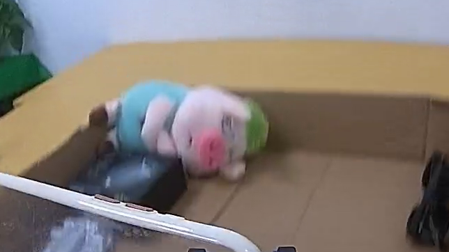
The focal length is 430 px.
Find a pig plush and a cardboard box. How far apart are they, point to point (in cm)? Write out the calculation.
Pig plush: at (203, 125), depth ≈ 46.7 cm
Cardboard box: at (335, 188), depth ≈ 45.7 cm
Difference across the image ≈ 15.8 cm
Depth difference = 46.7 - 45.7 = 1.0 cm
Straight-line distance = √(difference across the image² + depth difference²) = √(15.8² + 1.0²) = 15.8 cm
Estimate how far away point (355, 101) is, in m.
0.481
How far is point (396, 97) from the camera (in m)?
0.458
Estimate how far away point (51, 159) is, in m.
0.443
